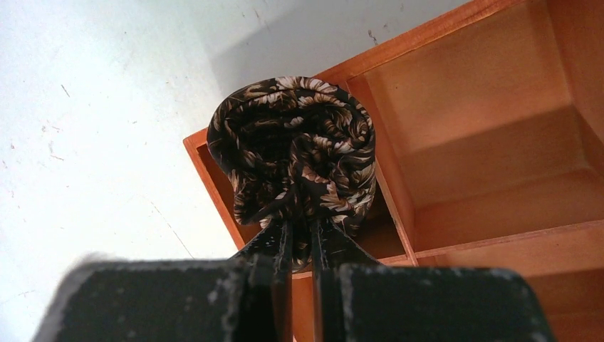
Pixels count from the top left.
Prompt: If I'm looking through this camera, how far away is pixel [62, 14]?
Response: 215 mm

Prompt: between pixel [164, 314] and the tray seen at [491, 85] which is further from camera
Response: the tray seen at [491, 85]

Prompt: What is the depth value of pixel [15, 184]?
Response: 301 mm

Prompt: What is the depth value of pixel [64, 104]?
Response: 243 mm

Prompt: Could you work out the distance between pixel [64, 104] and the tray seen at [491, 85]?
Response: 299 mm

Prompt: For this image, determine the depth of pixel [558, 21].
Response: 126 mm

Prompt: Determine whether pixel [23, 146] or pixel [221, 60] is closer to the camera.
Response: pixel [221, 60]

